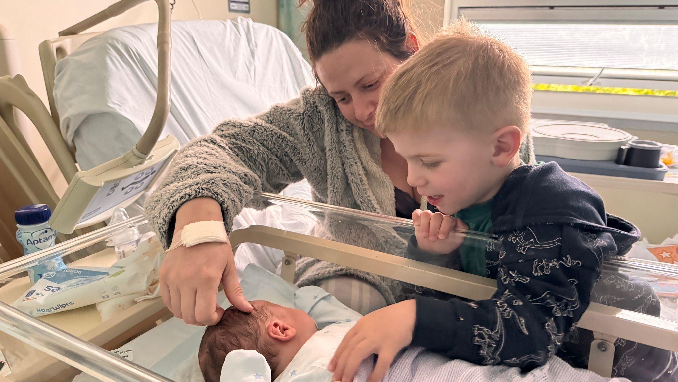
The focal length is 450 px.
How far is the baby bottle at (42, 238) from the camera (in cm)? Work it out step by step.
Edge pixels: (23, 206), (42, 276)
Actual size ≈ 15.7 cm
Size in pixels = √((42 − 23)² + (276 − 206)²) = 73 px
Distance from the camera = focal length × actual size ÷ size in pixels = 450 × 15.7 ÷ 73 = 96.8 cm
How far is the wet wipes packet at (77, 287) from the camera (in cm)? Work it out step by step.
Edge pixels: (14, 302), (157, 275)
Actual size ≈ 26.9 cm
Size in pixels = √((157 − 14)² + (302 − 275)²) = 146 px
Distance from the camera = focal length × actual size ÷ size in pixels = 450 × 26.9 ÷ 146 = 82.9 cm
